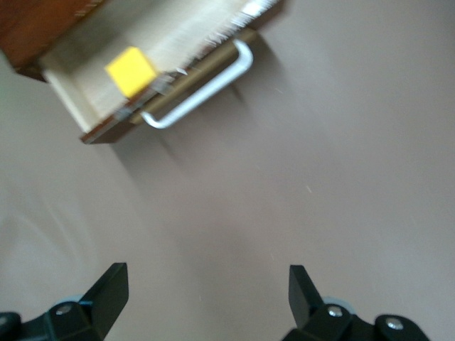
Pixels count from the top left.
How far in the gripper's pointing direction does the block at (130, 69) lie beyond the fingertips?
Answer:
21.9 cm
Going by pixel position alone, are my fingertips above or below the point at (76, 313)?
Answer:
above
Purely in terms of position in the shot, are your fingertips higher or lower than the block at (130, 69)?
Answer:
lower
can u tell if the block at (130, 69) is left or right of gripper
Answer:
left
